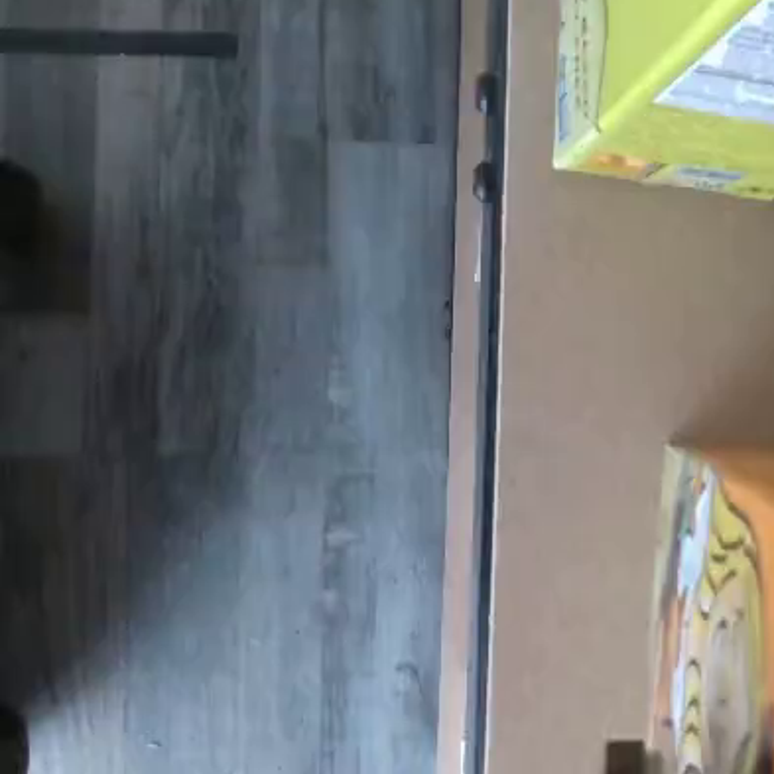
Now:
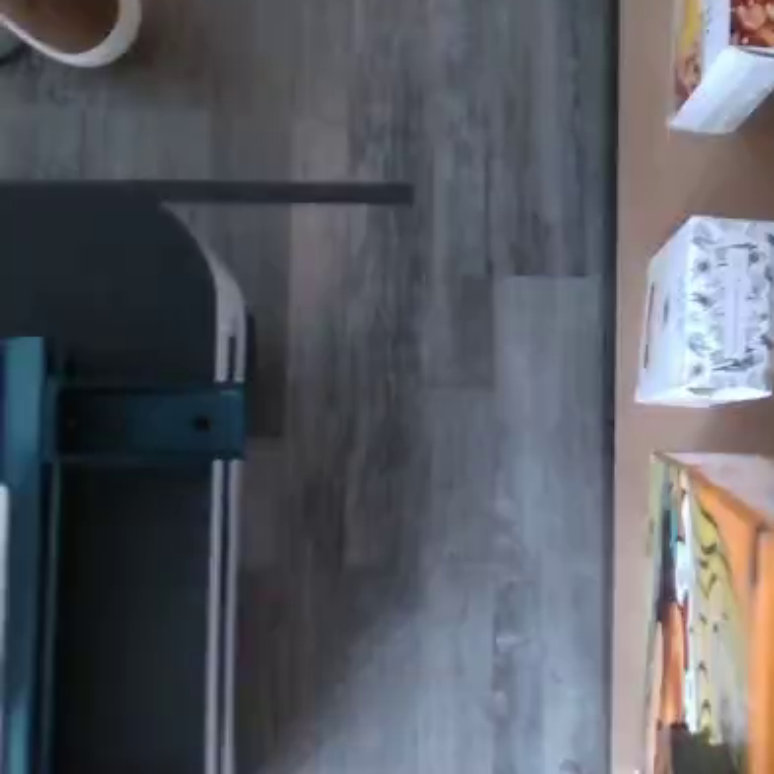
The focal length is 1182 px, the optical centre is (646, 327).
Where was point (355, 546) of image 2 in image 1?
[170, 434]
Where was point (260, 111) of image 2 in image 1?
out of view
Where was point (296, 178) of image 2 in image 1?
[102, 25]
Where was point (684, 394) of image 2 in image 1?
hidden
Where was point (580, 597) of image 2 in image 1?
[420, 492]
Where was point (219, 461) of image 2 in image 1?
out of view
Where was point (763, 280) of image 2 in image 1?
hidden
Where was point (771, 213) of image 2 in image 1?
hidden
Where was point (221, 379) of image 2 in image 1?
out of view
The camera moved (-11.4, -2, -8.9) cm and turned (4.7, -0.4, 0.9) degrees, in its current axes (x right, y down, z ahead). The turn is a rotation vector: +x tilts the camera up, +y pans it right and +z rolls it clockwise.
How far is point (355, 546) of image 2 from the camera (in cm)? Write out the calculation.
In image 1: (170, 434)
Lens distortion: small
Without the rotation = (170, 434) rotated by (-4.7, 0.4, -0.9) degrees = (177, 540)
Shift in x = 177 - 355 = -178 px
Pixels from centre = 177 - 646 = -469 px
Depth = (focal length * move right - pixels from centre * move ahead) / shift = (1182 * (-11.4) - (-469) * (-8.9)) / (-178) = (-13474.8 - 4174.1) / (-178) = -17648.9 / (-178) = 99.2 cm
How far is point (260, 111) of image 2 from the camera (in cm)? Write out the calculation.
In image 1: out of view, so can't triangulate
Estimated depth: about 103.8 cm
